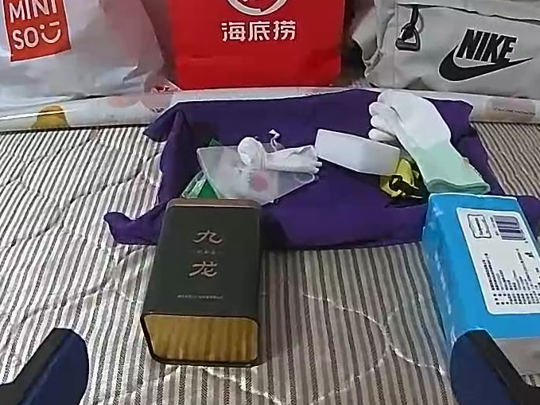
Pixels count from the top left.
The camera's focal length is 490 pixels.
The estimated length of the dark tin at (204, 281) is 13 cm.
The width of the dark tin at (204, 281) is 8 cm.
